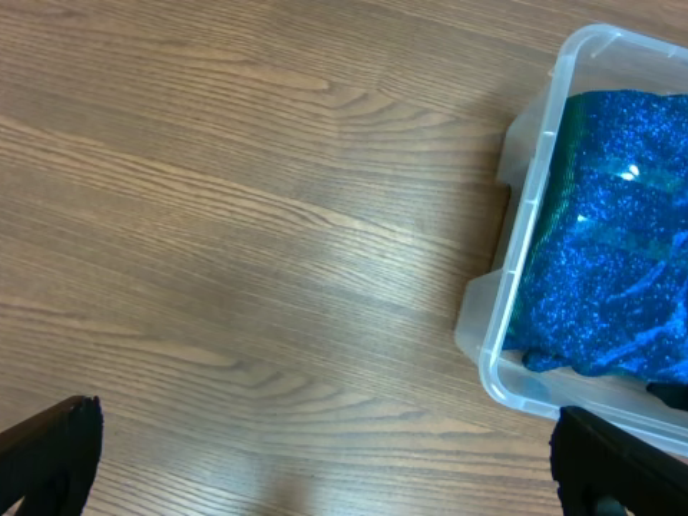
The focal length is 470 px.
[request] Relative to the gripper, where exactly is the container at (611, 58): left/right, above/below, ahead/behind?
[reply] right: 8.2 in / up: 2.2 in / forward: 11.7 in
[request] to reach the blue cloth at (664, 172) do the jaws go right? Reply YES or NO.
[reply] YES
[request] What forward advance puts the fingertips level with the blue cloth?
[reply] 9.7 in
